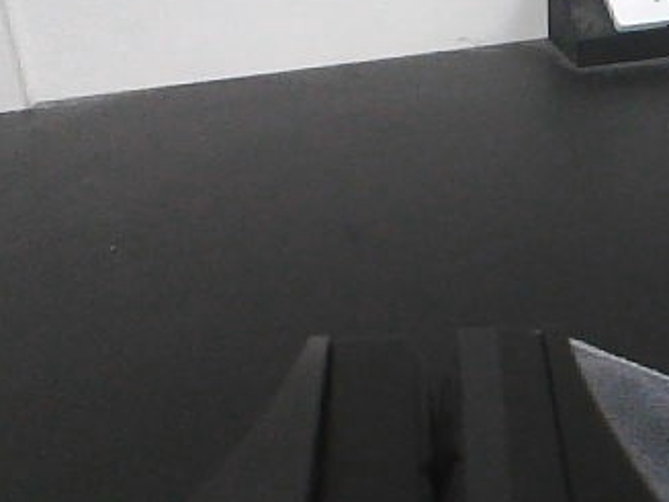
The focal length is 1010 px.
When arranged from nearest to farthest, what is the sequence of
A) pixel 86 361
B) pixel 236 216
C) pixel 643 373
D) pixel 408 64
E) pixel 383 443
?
pixel 383 443, pixel 643 373, pixel 86 361, pixel 236 216, pixel 408 64

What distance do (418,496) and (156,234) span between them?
51.4 centimetres

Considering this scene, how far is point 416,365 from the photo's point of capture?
0.356 feet

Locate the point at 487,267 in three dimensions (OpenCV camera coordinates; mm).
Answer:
(78, 9, 510)

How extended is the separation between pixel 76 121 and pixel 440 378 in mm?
711

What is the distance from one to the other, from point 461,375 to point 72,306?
17.76 inches

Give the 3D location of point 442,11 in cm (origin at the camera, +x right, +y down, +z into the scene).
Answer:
(8.9, -19.9, 82.1)

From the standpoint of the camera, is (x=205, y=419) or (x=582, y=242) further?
(x=582, y=242)

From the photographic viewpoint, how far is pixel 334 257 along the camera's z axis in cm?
54.1

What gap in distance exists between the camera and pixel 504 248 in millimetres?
523

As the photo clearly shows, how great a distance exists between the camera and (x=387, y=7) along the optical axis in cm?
81.6

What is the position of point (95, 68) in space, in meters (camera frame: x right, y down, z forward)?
(-0.192, -0.147, 0.825)

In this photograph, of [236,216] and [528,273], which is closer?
[528,273]

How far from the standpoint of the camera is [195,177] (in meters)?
0.657

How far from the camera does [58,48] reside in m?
0.816

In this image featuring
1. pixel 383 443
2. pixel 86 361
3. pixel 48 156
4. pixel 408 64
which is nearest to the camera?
pixel 383 443

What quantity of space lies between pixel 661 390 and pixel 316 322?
6.84 inches

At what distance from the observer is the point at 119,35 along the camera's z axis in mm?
814

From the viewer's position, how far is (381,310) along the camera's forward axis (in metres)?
0.488

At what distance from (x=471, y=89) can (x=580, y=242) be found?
253 mm

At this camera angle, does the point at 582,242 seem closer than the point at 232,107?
Yes

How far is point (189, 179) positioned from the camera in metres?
0.658

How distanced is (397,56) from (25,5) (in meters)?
0.295
